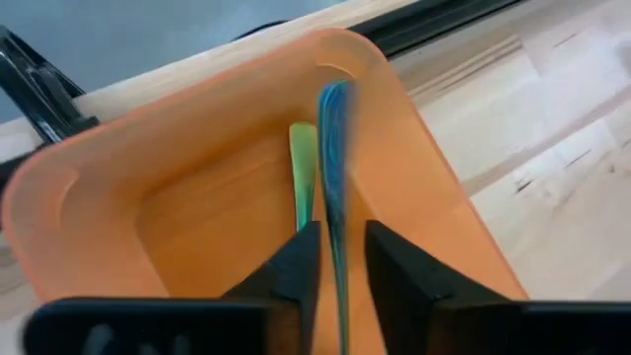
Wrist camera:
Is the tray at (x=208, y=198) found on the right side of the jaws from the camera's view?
No

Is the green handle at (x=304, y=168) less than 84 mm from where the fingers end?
Yes

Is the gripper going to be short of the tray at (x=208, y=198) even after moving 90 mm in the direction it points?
No

